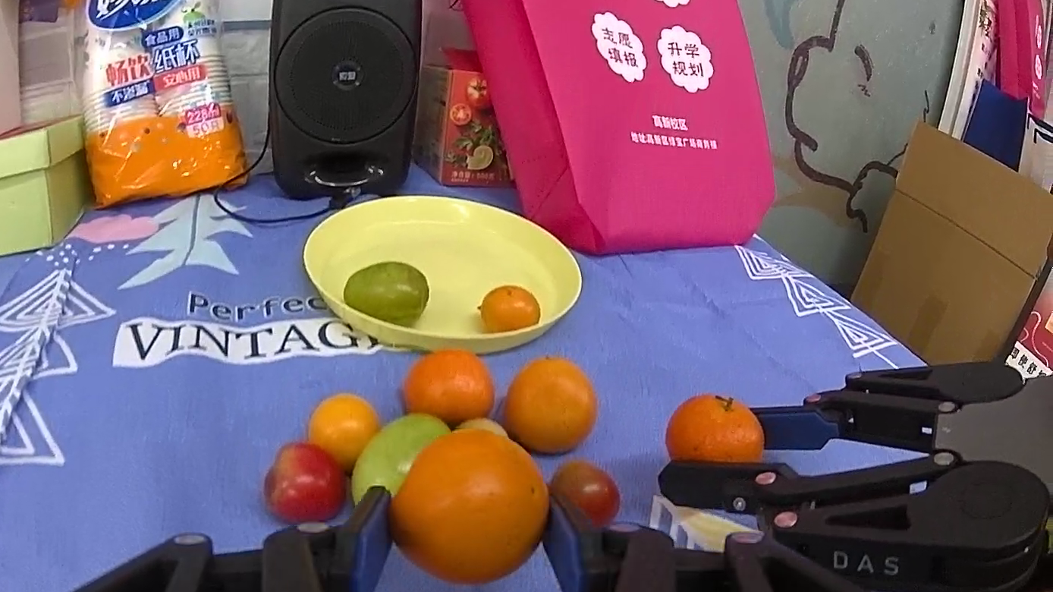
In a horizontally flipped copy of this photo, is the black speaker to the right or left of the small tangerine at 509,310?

right

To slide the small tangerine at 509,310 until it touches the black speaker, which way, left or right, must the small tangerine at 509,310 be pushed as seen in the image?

left

